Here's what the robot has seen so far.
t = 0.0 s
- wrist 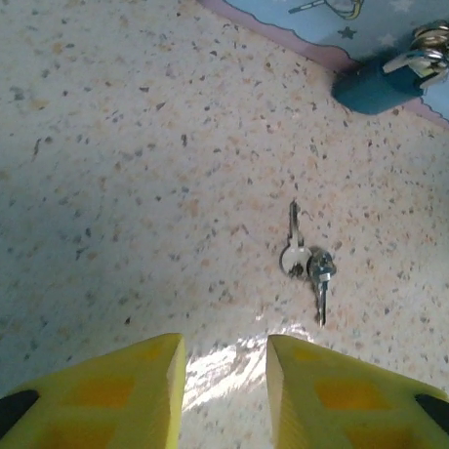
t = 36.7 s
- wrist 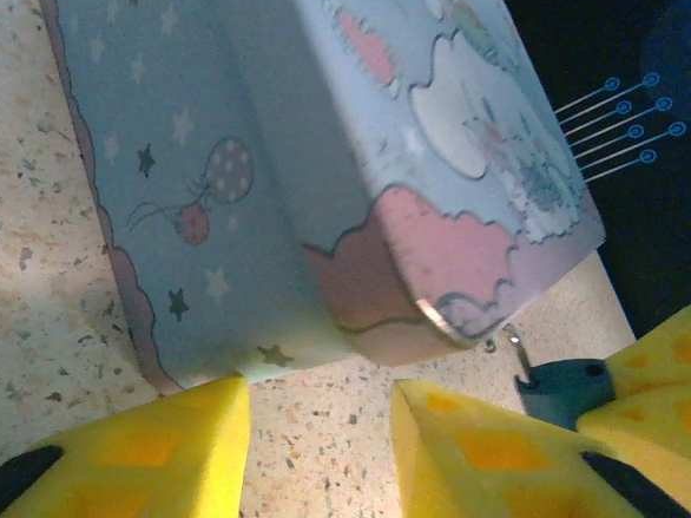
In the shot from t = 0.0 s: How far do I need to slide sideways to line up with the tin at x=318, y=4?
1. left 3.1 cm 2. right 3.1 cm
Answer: 2.
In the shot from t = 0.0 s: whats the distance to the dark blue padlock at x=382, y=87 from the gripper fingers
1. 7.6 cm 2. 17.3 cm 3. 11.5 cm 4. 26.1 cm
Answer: 3.
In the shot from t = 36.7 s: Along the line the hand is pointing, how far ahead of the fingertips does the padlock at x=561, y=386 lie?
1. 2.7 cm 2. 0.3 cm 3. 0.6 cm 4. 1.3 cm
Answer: 1.
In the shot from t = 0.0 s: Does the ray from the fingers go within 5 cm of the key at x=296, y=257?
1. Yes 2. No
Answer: 1.
